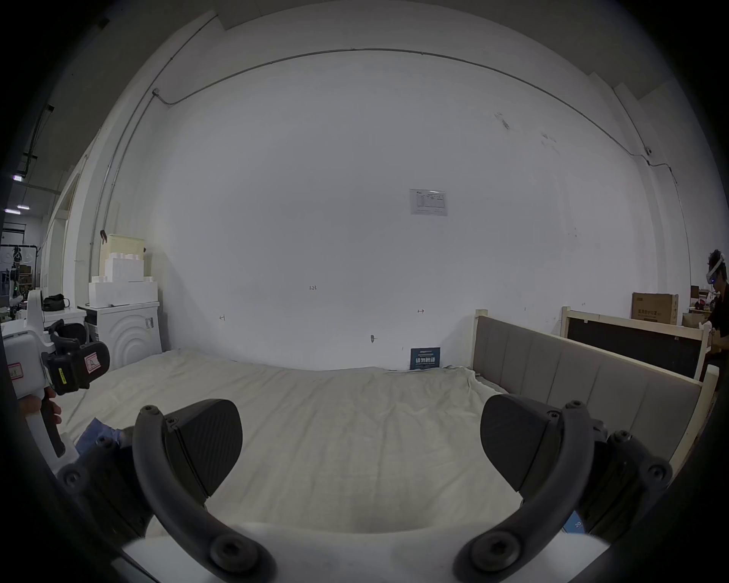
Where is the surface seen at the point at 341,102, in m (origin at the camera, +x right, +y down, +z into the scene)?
(-0.166, -1.367, 1.153)

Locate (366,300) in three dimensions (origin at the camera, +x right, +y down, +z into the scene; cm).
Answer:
(1.1, 4.3, 118.6)

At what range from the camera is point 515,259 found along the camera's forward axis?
3.768 ft

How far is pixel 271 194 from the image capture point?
1.184 metres

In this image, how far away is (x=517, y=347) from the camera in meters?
0.681

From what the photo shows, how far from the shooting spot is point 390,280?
1.180 meters

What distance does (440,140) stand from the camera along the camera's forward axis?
1138mm

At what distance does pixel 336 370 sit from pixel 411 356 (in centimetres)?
43.3

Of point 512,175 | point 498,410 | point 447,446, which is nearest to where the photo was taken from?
point 498,410

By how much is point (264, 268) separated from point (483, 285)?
131.3 cm

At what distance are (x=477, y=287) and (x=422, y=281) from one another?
0.343 metres

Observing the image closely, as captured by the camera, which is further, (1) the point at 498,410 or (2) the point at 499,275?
(2) the point at 499,275

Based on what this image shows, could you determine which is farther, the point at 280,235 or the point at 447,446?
the point at 280,235

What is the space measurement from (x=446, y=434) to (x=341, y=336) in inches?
30.66

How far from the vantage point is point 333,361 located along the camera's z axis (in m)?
1.198

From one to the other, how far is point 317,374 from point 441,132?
66.61 inches

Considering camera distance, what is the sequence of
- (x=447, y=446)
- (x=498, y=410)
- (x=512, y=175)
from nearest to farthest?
(x=498, y=410) < (x=447, y=446) < (x=512, y=175)

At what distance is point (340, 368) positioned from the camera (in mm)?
1197

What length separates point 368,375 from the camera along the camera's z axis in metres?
1.067

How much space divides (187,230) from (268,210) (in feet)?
2.372

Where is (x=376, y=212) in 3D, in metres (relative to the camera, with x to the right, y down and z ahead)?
(0.063, -0.453, 1.170)

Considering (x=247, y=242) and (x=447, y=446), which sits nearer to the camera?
(x=447, y=446)

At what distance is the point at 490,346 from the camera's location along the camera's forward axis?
89.5cm
